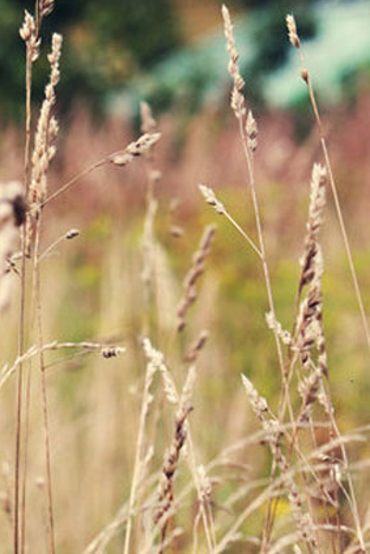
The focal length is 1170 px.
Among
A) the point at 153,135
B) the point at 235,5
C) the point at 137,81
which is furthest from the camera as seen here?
the point at 235,5

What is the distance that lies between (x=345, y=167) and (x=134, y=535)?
4397 mm

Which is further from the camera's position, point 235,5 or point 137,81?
point 235,5

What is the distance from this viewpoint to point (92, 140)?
6303 mm

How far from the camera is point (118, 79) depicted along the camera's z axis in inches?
492

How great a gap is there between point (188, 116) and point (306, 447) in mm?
8452

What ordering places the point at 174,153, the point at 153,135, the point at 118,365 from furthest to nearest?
the point at 174,153, the point at 118,365, the point at 153,135

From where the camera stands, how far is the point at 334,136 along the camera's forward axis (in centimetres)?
797

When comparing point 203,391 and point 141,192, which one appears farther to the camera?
point 141,192

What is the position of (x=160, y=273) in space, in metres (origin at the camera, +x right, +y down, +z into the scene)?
(-0.04, -0.01, 1.98)

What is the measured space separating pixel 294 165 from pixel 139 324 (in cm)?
77

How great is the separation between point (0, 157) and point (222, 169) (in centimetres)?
115

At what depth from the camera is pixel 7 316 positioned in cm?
368

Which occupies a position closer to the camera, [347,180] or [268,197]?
[268,197]

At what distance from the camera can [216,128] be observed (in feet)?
32.0

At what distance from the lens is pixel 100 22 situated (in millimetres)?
12455

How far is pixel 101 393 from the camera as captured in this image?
121 inches

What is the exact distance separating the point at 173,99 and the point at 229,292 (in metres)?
8.66

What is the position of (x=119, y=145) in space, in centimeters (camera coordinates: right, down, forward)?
(-34, -67, 602)

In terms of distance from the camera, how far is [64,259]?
4789 mm

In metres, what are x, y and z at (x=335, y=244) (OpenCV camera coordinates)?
(0.63, -0.13, 4.90)

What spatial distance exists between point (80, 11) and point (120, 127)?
21.7ft

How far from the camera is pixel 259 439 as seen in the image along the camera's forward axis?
1.22 meters
